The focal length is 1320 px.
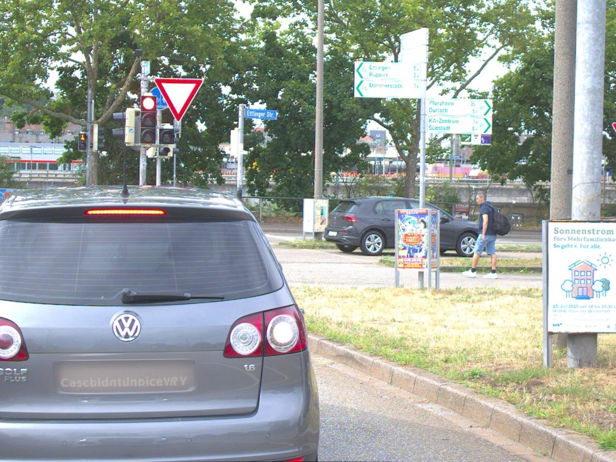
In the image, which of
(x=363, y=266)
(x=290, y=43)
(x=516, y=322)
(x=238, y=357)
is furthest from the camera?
(x=290, y=43)

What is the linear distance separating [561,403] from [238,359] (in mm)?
3875

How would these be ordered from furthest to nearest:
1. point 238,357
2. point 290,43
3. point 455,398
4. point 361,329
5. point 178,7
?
point 290,43 > point 178,7 > point 361,329 > point 455,398 > point 238,357

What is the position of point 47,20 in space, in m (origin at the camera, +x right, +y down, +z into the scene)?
(-8.59, -6.92, 43.36)

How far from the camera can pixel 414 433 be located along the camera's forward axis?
8538mm

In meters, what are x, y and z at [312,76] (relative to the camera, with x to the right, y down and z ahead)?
(0.17, -5.39, 46.13)

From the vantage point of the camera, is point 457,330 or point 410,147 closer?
point 457,330

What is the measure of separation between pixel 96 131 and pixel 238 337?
44.3m

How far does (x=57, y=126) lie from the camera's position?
48263 millimetres

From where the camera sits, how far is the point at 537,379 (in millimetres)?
9583

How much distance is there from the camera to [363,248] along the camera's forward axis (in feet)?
106

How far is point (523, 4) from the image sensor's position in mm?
47107

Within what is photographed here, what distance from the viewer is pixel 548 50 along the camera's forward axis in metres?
50.2

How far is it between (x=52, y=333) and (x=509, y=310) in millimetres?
11503

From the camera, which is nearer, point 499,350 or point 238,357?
point 238,357

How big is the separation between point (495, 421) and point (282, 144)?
131 feet

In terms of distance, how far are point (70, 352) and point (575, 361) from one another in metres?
6.42

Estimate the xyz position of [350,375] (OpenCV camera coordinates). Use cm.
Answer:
(35, 121, 1108)

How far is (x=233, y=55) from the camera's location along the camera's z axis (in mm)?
43545

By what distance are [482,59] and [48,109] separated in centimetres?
1765

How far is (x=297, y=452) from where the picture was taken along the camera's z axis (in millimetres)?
5489

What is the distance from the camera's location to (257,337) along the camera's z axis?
5.47 meters

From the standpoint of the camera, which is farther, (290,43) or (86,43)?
(290,43)
